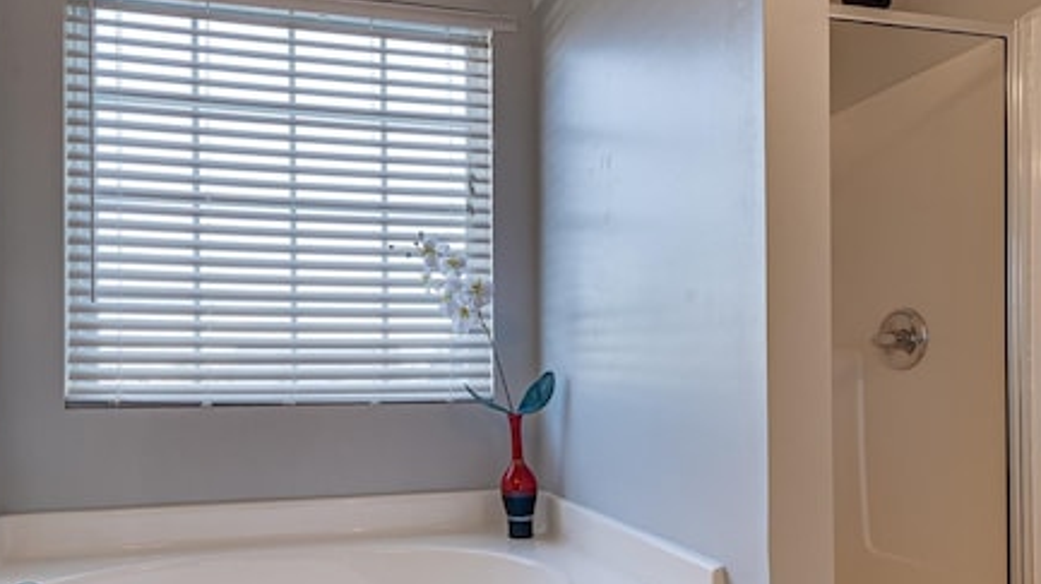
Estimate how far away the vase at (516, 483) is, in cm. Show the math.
Edges: (519, 414), (519, 539)
Actual size ≈ 35.6 cm
Size in pixels = 539 − 414 = 125 px
Focal length ≈ 720 px
Distance = focal length × actual size / size in pixels = 720 × 35.6 / 125 = 205.1 cm
